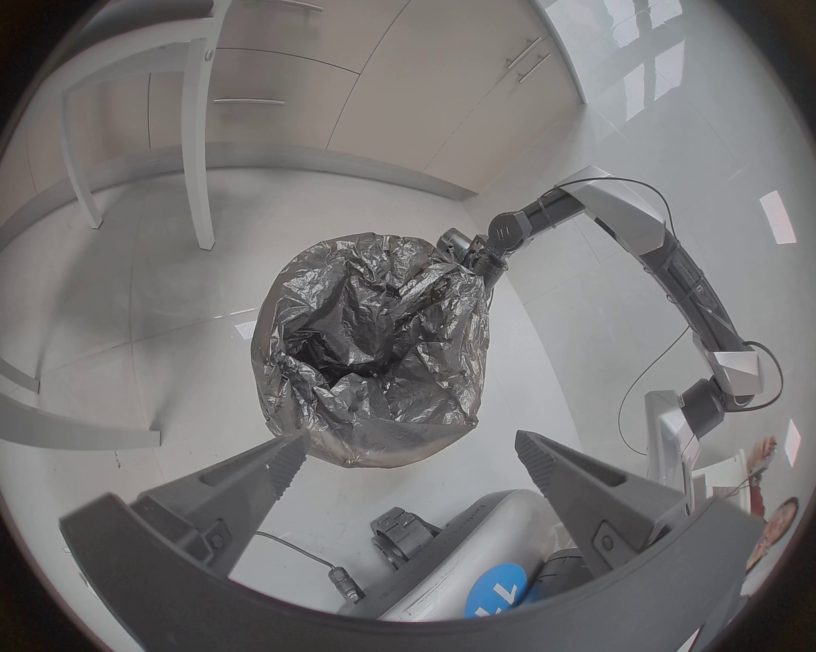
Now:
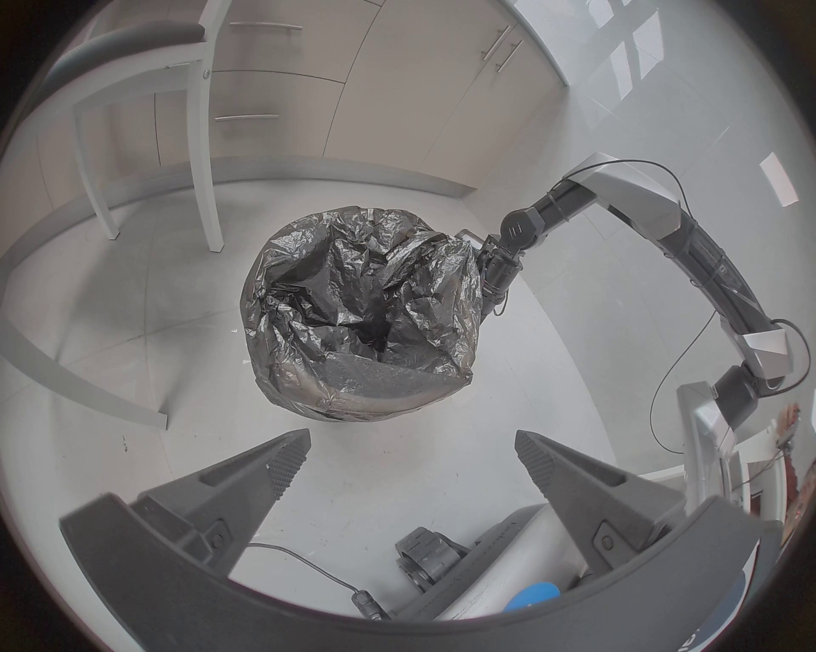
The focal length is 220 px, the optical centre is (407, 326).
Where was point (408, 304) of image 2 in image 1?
[420, 346]
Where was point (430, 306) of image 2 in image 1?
[442, 351]
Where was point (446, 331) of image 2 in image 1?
[454, 373]
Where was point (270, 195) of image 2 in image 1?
[266, 186]
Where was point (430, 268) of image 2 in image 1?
[442, 306]
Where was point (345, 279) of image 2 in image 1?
[360, 320]
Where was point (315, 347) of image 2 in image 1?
[342, 415]
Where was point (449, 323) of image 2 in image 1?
[458, 366]
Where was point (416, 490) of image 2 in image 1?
[405, 499]
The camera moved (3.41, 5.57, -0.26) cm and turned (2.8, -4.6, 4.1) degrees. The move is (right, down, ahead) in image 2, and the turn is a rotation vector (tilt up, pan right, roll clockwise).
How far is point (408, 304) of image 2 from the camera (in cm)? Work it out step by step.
In image 1: (420, 346)
Lens distortion: small
Without the rotation = (420, 346) rotated by (-2.8, 4.6, -4.1) degrees = (440, 355)
Disparity in y = 355 − 304 = 51 px
Pixels from centre = 355 − 326 = 29 px
Depth = (focal length × move down − pixels from centre × move ahead) / disparity = (220 × 5.57 − 29 × (-0.26)) / 51 = (1225.4 − (-7.54)) / 51 = 1232.94 / 51 = 24.2 cm
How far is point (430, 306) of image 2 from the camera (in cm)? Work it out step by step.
In image 1: (442, 351)
Lens distortion: small
Without the rotation = (442, 351) rotated by (-2.8, 4.6, -4.1) degrees = (463, 359)
Disparity in y = 359 − 306 = 53 px
Pixels from centre = 359 − 326 = 33 px
Depth = (focal length × move down − pixels from centre × move ahead) / disparity = (220 × 5.57 − 33 × (-0.26)) / 53 = (1225.4 − (-8.58)) / 53 = 1233.98 / 53 = 23.3 cm
